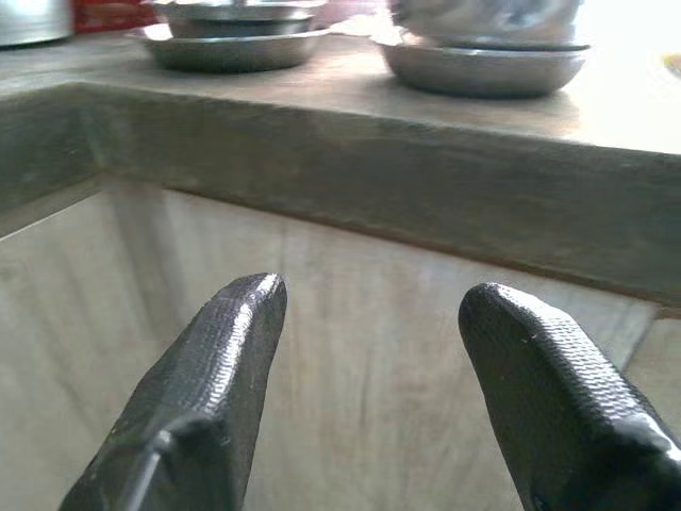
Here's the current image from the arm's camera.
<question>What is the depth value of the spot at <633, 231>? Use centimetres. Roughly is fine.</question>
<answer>around 22 cm</answer>
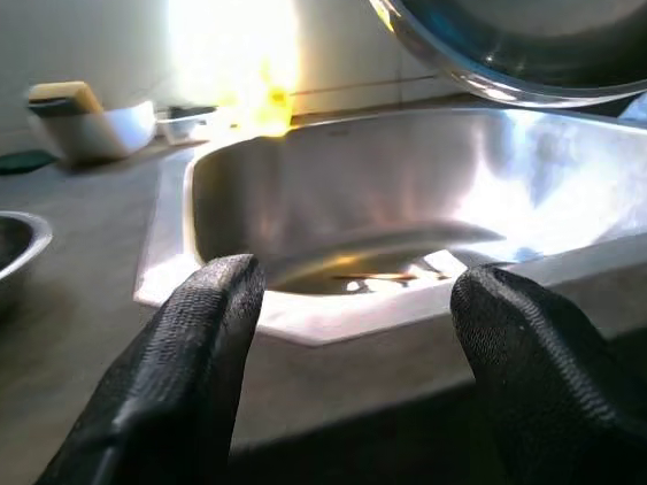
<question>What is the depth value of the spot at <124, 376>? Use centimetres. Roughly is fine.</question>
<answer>around 6 cm</answer>
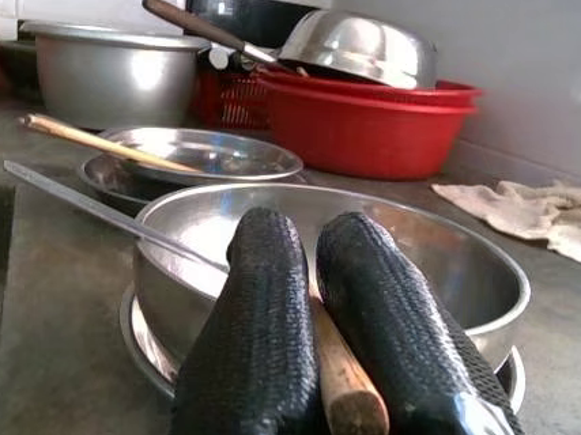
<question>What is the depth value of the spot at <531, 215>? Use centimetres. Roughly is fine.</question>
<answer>around 56 cm</answer>
